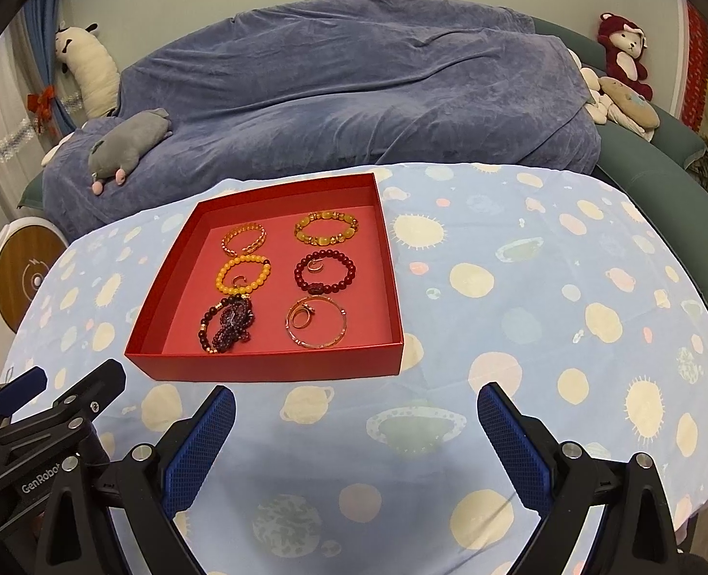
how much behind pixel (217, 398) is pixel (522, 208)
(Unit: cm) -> 28.3 cm
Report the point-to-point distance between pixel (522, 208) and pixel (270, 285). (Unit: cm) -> 35.2 cm
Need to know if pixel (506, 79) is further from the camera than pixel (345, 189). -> yep
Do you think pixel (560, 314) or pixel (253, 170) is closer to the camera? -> pixel (560, 314)
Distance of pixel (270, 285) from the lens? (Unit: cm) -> 31.4 cm
